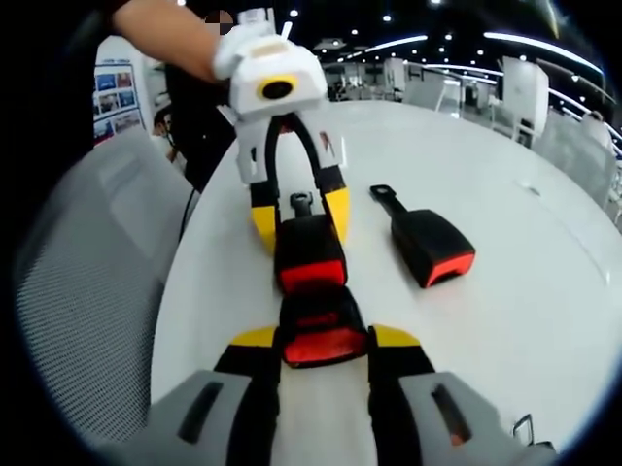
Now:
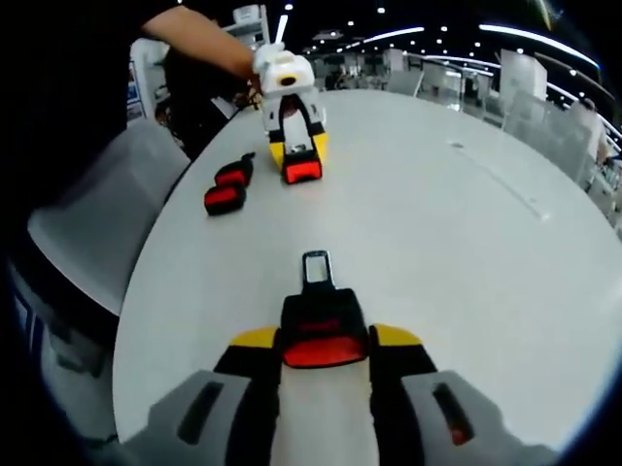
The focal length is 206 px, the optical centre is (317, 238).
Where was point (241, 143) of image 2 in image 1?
hidden
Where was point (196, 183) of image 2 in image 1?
[216, 246]
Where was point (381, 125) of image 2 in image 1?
[451, 155]
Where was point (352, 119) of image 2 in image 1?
[411, 142]
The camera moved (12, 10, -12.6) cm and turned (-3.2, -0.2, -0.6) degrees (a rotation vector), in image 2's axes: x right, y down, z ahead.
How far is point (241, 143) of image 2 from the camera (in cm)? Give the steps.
Same point in image 1: hidden, so can't triangulate
Depth ≈ 48.0 cm
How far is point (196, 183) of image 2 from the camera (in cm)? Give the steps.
Same point in image 1: (216, 246)
Lens distortion: too large to triangulate
Depth ≈ 33.6 cm
